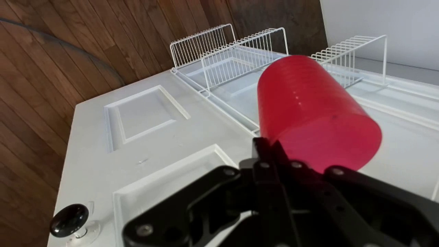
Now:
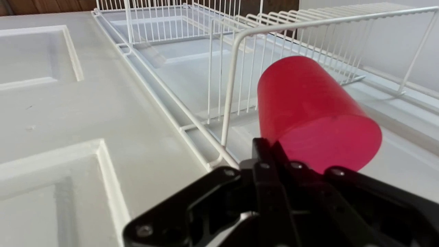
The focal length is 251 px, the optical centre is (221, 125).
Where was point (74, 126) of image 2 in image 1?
[199, 141]
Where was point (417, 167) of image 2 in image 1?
[384, 127]
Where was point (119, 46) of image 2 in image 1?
[200, 92]
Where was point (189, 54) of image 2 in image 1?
[244, 86]
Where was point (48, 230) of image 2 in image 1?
hidden
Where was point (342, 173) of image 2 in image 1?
on the gripper
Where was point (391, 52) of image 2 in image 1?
[411, 39]
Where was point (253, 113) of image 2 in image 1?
hidden
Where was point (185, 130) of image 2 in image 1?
[254, 132]
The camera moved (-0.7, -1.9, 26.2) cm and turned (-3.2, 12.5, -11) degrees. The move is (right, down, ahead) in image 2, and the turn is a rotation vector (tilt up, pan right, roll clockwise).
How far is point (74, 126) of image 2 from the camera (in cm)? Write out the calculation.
Match in image 1: (199, 141)
Lens distortion: small
With the camera's turn undone = (199, 141) rotated by (3.2, -12.5, 11) degrees = (141, 117)
Shift in x = 141 - 74 = 67 px
Pixels from centre = 141 - 221 = -80 px
Depth = (focal length * move right - pixels from centre * move ahead) / shift = (251 * (-0.7) - (-80) * 26.2) / 67 = (-175.7 - (-2096)) / 67 = 1920.3 / 67 = 28.7 cm
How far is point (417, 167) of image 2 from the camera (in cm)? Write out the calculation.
Match in image 1: (384, 127)
Lens distortion: small
With the camera's turn undone = (384, 127) rotated by (3.2, -12.5, 11) degrees = (313, 136)
Shift in x = 313 - 417 = -104 px
Pixels from centre = 313 - 221 = 92 px
Depth = (focal length * move right - pixels from centre * move ahead) / shift = (251 * (-0.7) - 92 * 26.2) / (-104) = (-175.7 - 2410.4) / (-104) = -2586.1 / (-104) = 24.9 cm
